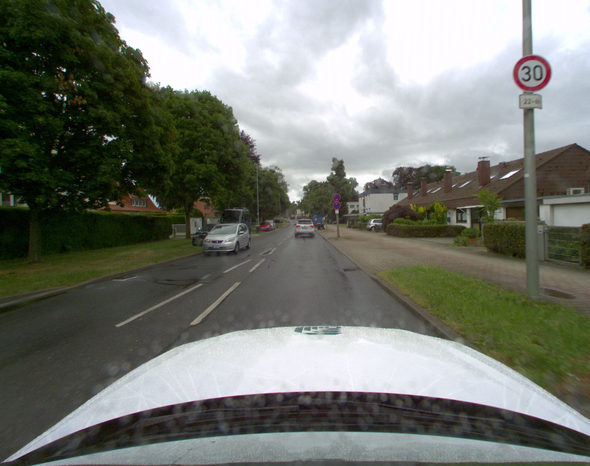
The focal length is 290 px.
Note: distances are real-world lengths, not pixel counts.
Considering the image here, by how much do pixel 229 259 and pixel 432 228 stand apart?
15.8 metres

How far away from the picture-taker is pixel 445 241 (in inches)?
598

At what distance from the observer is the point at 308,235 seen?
26.6 meters

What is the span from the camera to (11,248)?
1361 cm

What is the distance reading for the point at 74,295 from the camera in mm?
7155

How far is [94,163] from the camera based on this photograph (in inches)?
386

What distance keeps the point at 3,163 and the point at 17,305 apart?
3.98 m

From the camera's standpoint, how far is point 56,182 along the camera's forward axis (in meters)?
9.12

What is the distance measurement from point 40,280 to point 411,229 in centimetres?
2013

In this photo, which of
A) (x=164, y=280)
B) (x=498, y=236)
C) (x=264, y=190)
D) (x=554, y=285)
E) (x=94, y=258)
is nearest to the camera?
(x=554, y=285)

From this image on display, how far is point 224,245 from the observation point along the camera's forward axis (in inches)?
561

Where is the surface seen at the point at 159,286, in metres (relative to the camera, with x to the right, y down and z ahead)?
(-3.31, 1.29, 7.40)

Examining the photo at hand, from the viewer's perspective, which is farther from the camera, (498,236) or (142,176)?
(142,176)

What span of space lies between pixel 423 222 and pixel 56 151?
2420cm

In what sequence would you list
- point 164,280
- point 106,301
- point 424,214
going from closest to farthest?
point 106,301
point 164,280
point 424,214

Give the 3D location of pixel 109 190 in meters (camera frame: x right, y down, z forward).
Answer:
(-6.30, -1.46, 10.19)

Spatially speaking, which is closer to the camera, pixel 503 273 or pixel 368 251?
pixel 503 273

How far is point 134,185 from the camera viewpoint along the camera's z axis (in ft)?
47.5

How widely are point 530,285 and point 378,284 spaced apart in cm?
293

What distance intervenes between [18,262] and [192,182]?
9562 millimetres

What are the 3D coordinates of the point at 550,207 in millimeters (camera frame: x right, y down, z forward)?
(12803, -1249, 13358)

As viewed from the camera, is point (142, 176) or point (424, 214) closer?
point (142, 176)

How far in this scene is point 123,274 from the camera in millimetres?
9437
